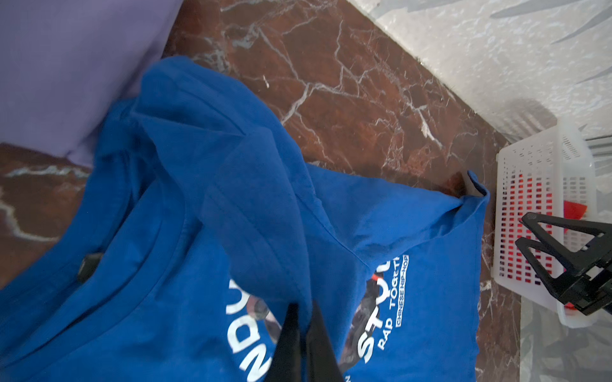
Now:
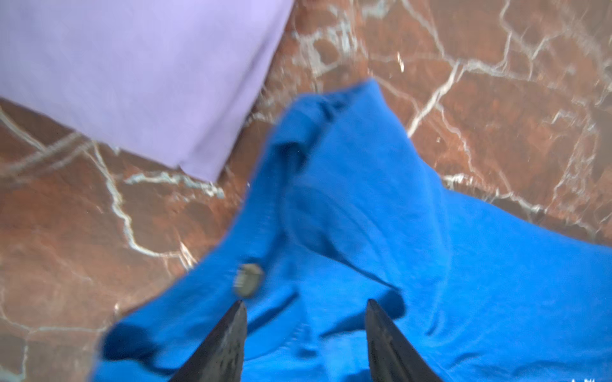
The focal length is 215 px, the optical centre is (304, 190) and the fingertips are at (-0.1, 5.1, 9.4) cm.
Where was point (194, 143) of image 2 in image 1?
[79, 135]
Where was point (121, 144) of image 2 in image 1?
[5, 139]
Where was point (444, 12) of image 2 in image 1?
[295, 49]
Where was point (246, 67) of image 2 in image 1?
[127, 78]
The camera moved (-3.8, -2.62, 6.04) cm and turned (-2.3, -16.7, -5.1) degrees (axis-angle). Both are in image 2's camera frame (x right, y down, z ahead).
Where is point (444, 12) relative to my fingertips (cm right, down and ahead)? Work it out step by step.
In image 1: (295, 49)
Lens distortion: small
With the camera's turn undone = (295, 49) rotated by (2.3, 16.7, 5.1) degrees = (374, 33)
Parallax in x = 374 - 444 = -70 px
Pixels from centre = 374 - 304 = 70 px
Depth = (focal length * move right - pixels from centre * move ahead) / parallax = (215 * (-3.8) - 70 * 6.04) / (-70) = (-817 - 422.8) / (-70) = -1239.8 / (-70) = 17.7 cm
Right of the camera ≈ 11.6 cm
Down from the camera ≈ -13.8 cm
Offset = (right, down, depth) - fingertips = (11.6, -13.8, 17.7) - (-0.1, 5.1, 9.4) = (11.7, -18.9, 8.3) cm
Between the fingers? no
